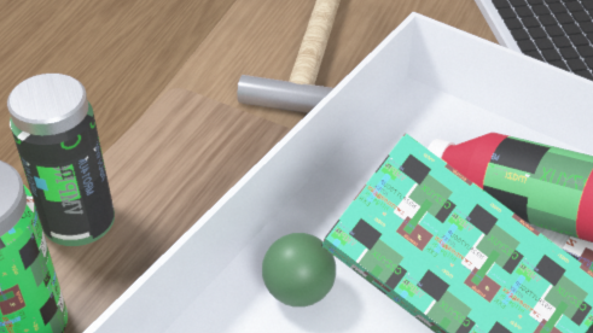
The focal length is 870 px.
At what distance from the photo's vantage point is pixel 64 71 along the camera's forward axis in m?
1.97

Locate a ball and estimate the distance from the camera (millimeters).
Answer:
(298, 269), 627 millimeters

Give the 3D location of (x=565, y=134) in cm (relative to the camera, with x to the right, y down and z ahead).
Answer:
(24.7, -2.9, 79.5)

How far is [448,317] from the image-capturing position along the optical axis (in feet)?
1.75

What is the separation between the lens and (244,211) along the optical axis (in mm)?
679

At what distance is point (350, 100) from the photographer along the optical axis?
0.77 meters

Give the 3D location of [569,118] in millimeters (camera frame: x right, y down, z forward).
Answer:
(247, -43, 783)

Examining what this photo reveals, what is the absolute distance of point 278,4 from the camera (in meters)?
0.96

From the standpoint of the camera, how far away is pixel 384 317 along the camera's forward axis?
2.161ft

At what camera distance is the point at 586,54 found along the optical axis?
87.4cm

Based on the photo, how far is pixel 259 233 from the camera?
2.356 ft
